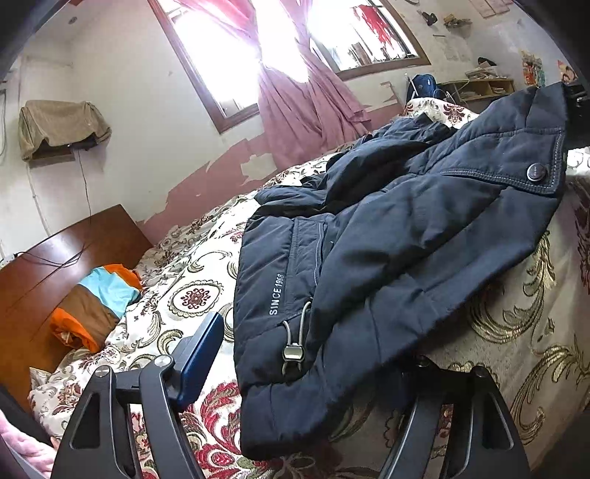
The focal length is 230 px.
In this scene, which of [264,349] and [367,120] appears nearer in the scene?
[264,349]

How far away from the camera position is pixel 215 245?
368mm

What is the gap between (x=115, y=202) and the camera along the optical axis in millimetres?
1266

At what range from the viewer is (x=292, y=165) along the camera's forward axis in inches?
52.69

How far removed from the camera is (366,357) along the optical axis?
2.90 inches

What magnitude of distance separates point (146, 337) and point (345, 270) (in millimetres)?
261

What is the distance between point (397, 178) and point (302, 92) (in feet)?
4.100

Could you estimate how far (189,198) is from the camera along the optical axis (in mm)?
1392

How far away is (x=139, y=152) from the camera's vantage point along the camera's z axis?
1.200 metres

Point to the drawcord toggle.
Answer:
[293, 356]

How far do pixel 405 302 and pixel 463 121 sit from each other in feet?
4.171

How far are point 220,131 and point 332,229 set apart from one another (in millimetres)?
1352

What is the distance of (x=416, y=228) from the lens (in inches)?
3.89

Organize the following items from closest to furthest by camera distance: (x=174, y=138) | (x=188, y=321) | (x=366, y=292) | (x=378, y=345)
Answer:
(x=378, y=345), (x=366, y=292), (x=188, y=321), (x=174, y=138)

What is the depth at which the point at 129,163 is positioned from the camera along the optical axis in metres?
1.214

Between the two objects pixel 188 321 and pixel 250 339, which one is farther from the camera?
pixel 188 321

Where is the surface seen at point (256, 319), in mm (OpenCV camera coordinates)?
(-29, 52, 183)

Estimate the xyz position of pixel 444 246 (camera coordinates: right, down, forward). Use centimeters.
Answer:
(7.0, -0.5, 8.7)
